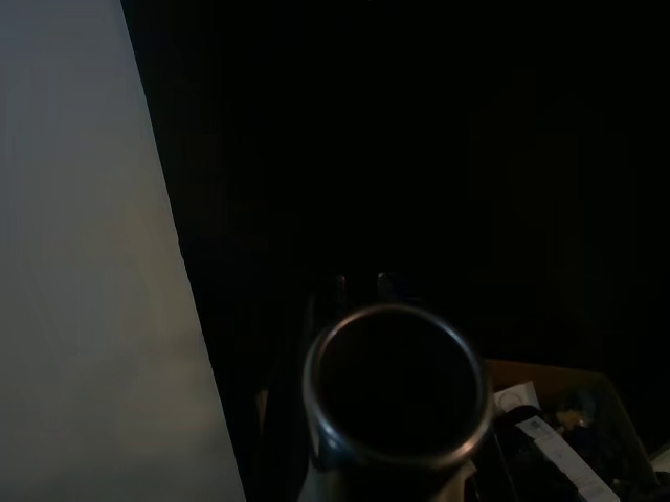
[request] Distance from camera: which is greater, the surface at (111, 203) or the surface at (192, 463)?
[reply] The surface at (192, 463).
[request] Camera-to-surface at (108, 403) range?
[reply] 0.441 m.
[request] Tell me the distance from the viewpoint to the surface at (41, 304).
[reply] 0.364 m.
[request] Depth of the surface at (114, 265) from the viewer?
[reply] 0.353 m.
